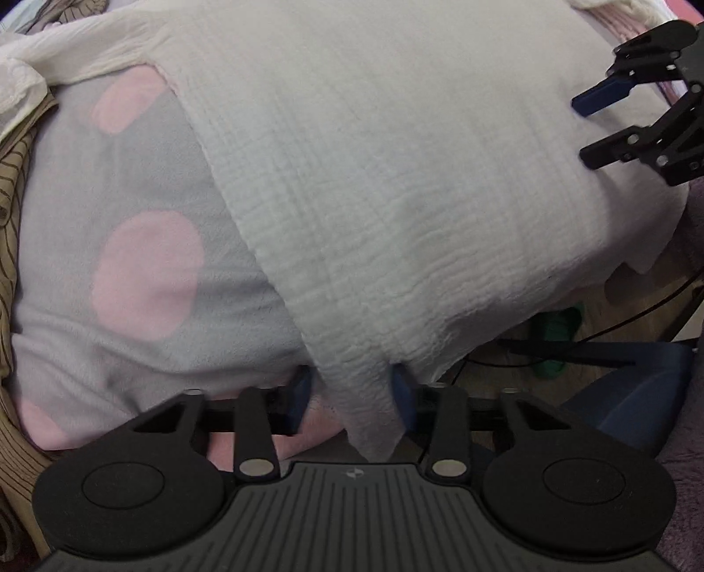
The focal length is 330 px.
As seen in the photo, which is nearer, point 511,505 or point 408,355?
point 511,505

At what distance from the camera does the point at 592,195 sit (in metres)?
0.17

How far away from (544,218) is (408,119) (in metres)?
0.09

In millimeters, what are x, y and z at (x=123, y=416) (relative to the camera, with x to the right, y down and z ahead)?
(-124, 65, 136)

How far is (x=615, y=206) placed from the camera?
0.17 m

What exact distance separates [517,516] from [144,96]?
272mm

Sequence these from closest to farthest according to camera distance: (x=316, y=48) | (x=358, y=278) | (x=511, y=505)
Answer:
(x=511, y=505), (x=358, y=278), (x=316, y=48)

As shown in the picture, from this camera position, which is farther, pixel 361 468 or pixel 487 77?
pixel 487 77

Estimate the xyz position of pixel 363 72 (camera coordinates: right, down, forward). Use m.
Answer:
(0.005, -0.129, 0.160)

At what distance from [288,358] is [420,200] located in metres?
0.09

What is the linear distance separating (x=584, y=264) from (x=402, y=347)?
0.14 meters

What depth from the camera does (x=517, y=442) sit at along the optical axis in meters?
0.06

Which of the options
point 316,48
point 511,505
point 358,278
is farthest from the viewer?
point 316,48

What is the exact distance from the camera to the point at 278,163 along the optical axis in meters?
0.14

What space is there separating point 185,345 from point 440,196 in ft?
0.45

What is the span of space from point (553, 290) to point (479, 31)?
212 millimetres

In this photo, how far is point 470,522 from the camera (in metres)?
0.04

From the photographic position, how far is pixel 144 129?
6.08 inches

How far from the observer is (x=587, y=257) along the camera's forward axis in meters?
0.17

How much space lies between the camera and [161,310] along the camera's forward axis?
135 millimetres

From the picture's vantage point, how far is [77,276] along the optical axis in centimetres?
13.4

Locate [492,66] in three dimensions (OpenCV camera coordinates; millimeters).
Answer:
(98, -161, 176)
